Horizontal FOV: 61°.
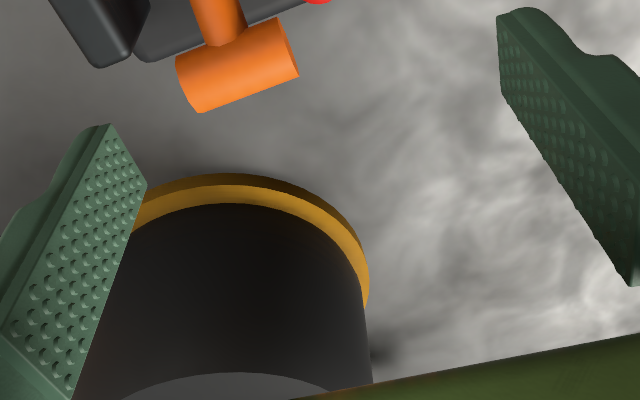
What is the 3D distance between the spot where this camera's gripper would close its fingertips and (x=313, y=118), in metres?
0.10

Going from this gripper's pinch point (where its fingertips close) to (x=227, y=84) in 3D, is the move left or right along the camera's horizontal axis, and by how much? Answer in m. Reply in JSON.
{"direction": "left", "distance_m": 0.019}

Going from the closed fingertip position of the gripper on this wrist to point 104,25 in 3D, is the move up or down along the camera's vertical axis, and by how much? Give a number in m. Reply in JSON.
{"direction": "up", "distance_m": 0.018}

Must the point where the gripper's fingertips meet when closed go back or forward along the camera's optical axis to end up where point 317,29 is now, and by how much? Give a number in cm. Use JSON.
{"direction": "forward", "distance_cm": 7.5}

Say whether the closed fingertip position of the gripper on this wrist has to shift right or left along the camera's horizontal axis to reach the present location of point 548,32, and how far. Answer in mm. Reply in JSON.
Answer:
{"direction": "right", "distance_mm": 53}

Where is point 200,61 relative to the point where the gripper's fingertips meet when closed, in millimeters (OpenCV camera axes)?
(-26, -10, -10)

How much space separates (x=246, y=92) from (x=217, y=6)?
0.072 feet

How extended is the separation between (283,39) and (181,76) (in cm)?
2.7

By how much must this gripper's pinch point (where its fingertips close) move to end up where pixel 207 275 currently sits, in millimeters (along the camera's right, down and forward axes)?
(-41, 55, 69)

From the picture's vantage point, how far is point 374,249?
295 millimetres

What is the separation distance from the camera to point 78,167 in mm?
128

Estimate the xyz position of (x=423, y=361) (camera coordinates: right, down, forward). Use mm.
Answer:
(69, 108, 362)

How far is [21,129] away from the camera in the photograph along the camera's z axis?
0.753ft

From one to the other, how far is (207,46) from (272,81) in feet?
0.06

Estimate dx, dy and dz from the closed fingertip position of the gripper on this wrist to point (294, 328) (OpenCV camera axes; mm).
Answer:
(-6, 73, 59)

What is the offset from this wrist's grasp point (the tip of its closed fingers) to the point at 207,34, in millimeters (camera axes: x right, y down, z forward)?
(-24, -17, -8)

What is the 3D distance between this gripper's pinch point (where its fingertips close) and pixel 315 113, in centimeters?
9.8

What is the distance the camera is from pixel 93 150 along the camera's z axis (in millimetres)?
133

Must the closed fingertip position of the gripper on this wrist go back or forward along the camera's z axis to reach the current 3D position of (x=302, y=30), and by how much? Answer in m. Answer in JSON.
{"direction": "forward", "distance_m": 0.074}

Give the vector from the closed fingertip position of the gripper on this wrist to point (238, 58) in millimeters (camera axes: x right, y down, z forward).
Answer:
(-16, -10, -11)
